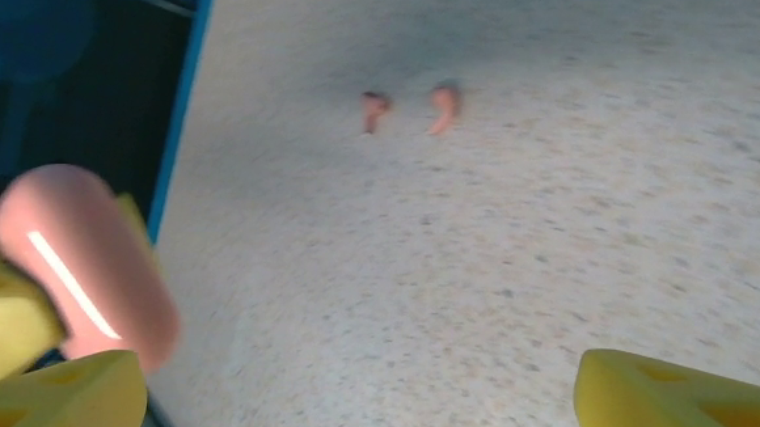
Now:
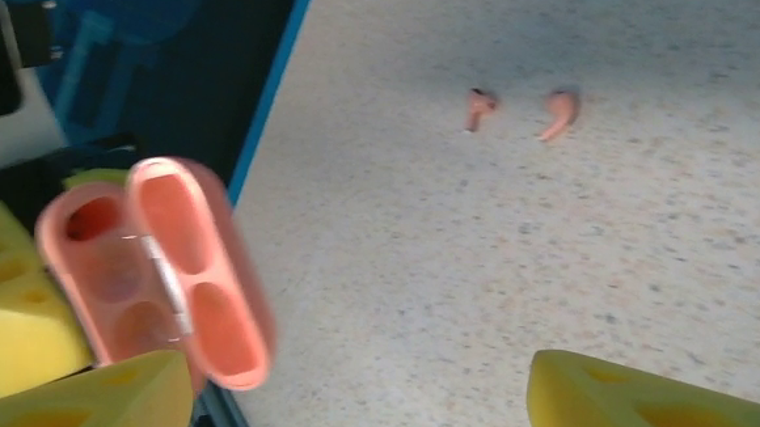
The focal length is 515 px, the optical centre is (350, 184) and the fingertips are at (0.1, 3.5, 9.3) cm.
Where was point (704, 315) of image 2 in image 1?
[583, 276]
